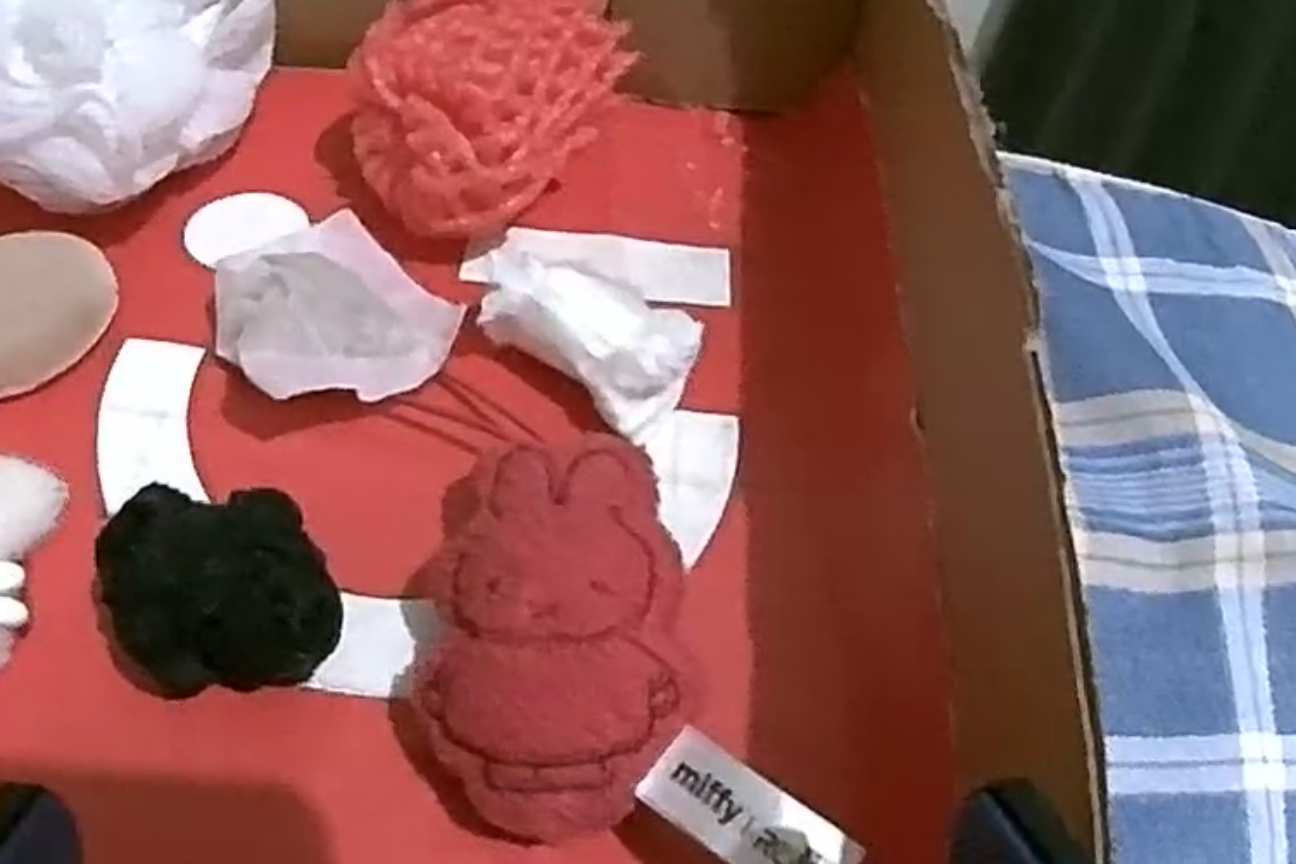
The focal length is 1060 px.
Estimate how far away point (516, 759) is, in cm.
15.4
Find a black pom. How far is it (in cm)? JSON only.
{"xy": [214, 595], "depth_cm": 16.5}
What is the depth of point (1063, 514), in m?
0.122
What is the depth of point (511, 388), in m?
0.228
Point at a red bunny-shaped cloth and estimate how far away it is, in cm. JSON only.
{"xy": [551, 688], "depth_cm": 15.5}
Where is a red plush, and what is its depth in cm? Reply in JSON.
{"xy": [484, 81], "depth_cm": 22.5}
